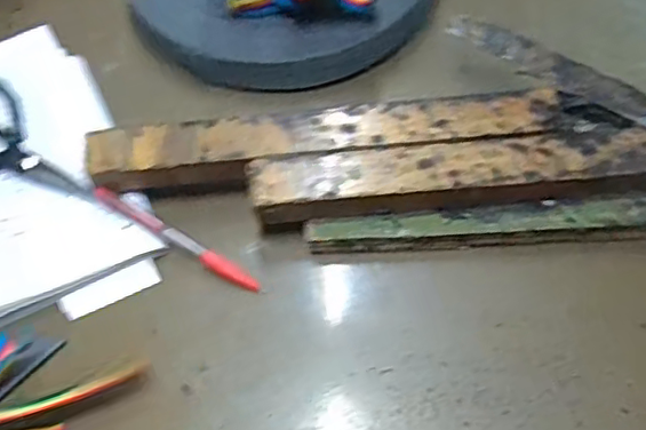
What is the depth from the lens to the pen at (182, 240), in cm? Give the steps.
Edges: (92, 188), (259, 289)
Actual size across the line of sight ~ 13.4 cm
Size in the image = sqrt((259 - 92)**2 + (289 - 188)**2) = 195 px
Focal length ~ 650 px
Distance = focal length * actual size / size in the image = 650 * 13.4 / 195 = 44.7 cm
